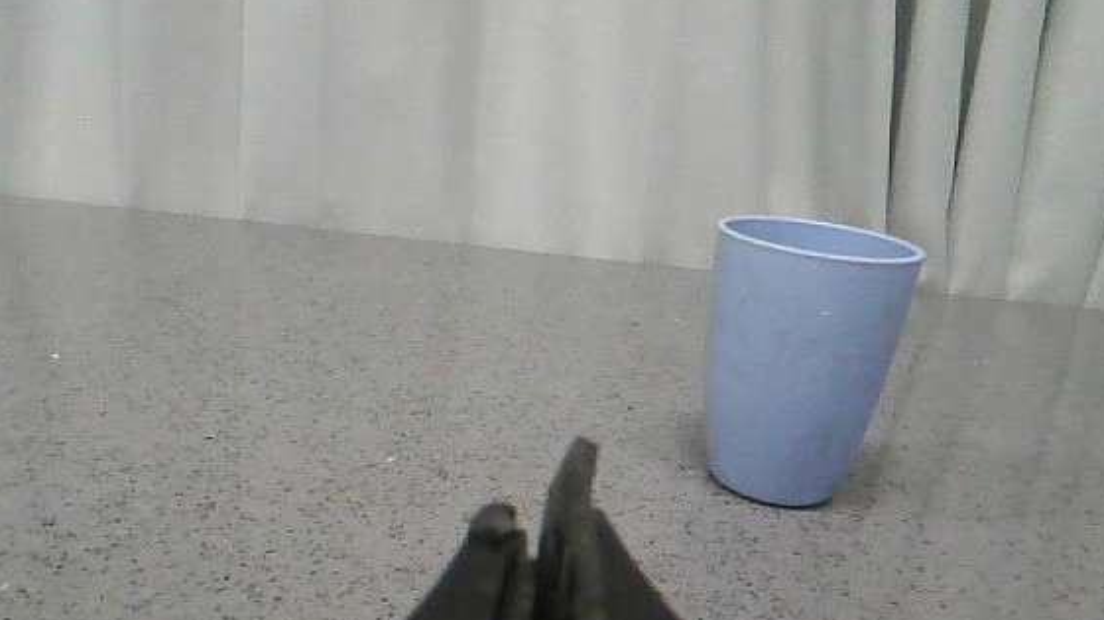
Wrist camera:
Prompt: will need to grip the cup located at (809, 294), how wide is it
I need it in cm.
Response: 6.8 centimeters.

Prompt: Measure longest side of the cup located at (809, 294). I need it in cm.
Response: 12.1 centimeters.

